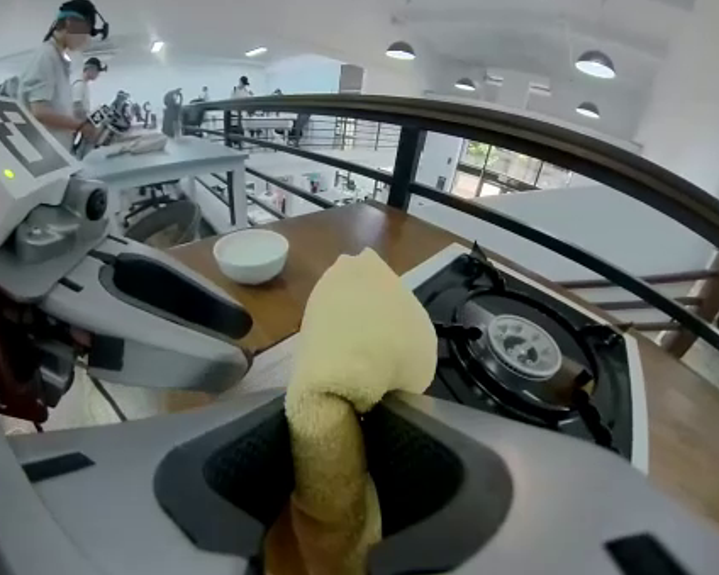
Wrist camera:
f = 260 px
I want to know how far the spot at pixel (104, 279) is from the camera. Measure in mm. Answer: about 88 mm
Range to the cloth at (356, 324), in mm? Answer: about 100 mm
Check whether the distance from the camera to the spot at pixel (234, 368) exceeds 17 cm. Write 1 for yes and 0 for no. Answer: 0
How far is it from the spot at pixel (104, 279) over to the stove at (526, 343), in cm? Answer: about 28.5 cm
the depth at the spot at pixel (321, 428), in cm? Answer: about 7.7 cm
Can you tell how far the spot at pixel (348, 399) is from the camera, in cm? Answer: about 8.5 cm
